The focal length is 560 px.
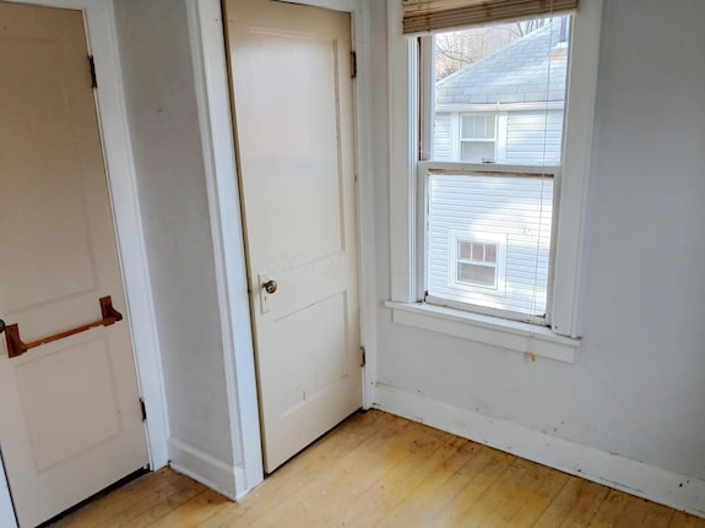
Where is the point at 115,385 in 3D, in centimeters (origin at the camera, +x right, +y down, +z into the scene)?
(-99, 51, 236)

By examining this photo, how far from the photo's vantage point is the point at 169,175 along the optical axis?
7.16 feet

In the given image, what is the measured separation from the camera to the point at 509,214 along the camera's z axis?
241cm

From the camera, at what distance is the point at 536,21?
2.16 metres

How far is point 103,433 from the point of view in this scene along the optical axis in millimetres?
2345

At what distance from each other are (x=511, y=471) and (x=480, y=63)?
1.76m

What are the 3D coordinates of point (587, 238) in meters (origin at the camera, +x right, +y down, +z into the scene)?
(0.92, -0.10, 2.21)

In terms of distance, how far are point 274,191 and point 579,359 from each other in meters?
1.43

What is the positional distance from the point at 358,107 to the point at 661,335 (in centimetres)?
158

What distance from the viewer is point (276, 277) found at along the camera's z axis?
2369mm

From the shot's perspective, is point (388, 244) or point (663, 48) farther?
point (388, 244)

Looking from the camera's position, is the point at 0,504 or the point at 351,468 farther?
the point at 351,468

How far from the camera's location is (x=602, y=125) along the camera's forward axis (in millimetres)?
2099

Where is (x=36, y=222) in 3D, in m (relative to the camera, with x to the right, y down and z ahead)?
(-1.14, -0.15, 2.02)

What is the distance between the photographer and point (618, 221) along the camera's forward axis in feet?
7.03

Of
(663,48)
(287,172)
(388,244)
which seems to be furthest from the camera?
(388,244)

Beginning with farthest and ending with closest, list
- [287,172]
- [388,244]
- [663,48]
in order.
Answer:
[388,244], [287,172], [663,48]

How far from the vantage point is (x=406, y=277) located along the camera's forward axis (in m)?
2.77

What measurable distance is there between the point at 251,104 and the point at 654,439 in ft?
6.68

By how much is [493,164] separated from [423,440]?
53.1 inches

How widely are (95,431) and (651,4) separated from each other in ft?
8.64

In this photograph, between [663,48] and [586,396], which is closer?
[663,48]

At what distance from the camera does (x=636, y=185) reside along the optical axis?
208cm
